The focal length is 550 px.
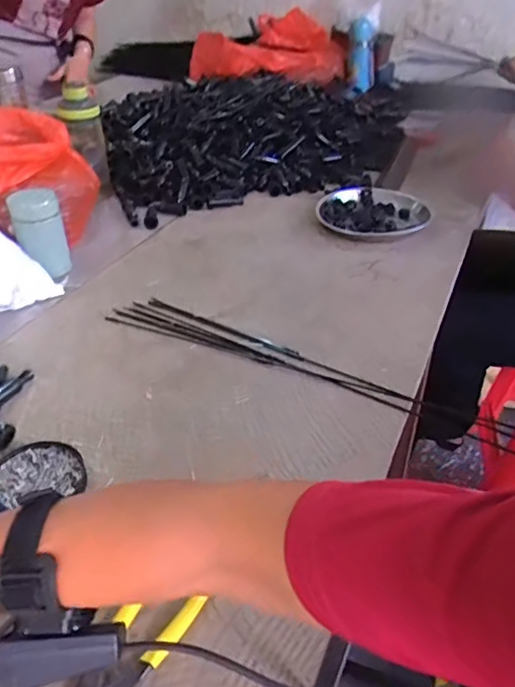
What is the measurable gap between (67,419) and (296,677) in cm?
32.5

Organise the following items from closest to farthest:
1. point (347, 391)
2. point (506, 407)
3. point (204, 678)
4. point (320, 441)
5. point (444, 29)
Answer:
point (204, 678) → point (320, 441) → point (347, 391) → point (444, 29) → point (506, 407)

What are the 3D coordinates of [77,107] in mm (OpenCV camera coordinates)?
(-305, -399, 925)

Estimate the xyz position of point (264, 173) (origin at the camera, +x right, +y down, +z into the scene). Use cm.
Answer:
(1.4, -33.4, 107.4)

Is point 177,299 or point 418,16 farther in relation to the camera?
point 418,16

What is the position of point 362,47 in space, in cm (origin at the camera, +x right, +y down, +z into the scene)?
(29.0, -82.1, 151.4)

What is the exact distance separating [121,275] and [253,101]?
1.908ft

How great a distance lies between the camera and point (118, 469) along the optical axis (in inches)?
19.64

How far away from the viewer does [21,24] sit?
1.575 m

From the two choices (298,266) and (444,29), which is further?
(444,29)

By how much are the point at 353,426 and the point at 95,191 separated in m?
0.602

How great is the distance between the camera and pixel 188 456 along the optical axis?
50.6 centimetres

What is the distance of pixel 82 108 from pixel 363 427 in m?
0.740

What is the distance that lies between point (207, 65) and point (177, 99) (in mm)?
233

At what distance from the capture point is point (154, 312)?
2.327 ft

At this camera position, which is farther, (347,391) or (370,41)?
(370,41)

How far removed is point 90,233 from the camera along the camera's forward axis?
2.953 feet

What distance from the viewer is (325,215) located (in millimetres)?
906

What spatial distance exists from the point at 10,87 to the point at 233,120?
1.464ft

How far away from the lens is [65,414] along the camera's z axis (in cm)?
55.8

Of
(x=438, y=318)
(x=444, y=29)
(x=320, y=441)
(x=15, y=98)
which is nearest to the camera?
(x=320, y=441)

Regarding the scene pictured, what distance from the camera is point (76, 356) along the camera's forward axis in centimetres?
63.4

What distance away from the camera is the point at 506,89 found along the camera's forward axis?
3.838ft
